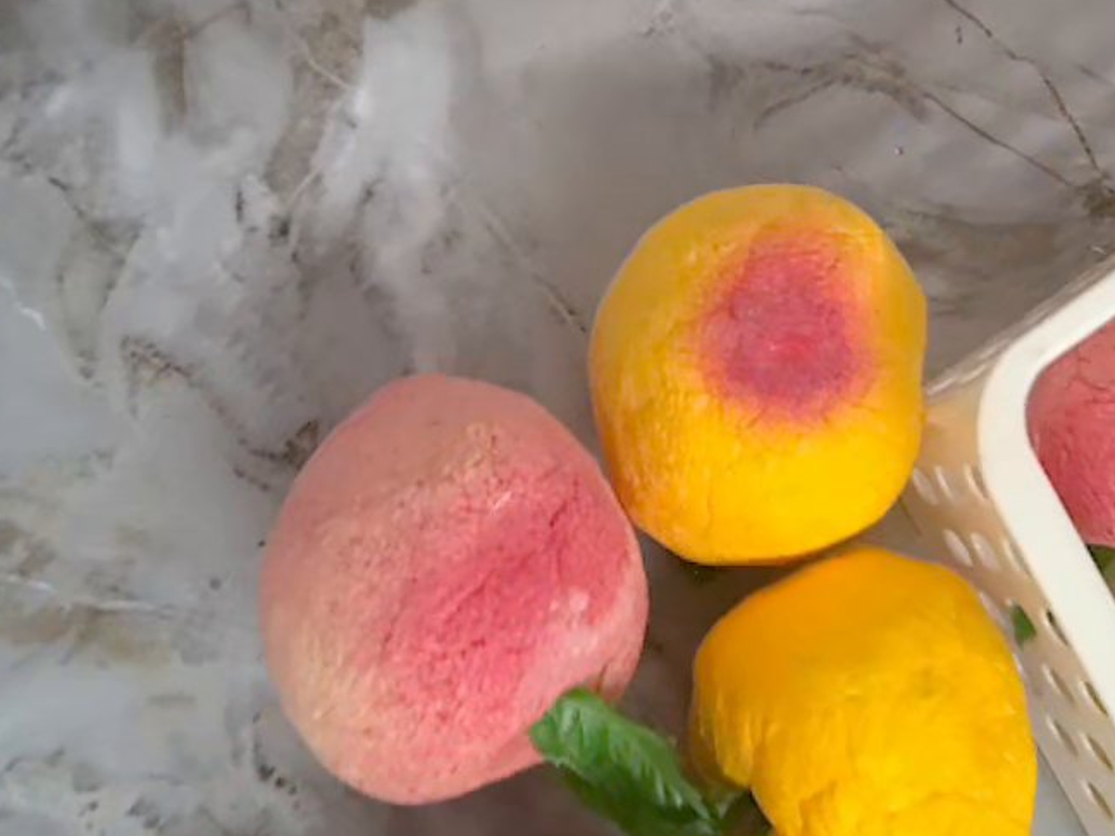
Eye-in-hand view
**Question:** Where would you grab the wrinkled yellow-orange peach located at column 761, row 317, its left or right side, to pull it out toward the nearest side edge of the image?
**Answer:** right

**Question:** If this photo were cropped to just its left half, would most of the wrinkled yellow-orange peach survive the crop?
**Answer:** no

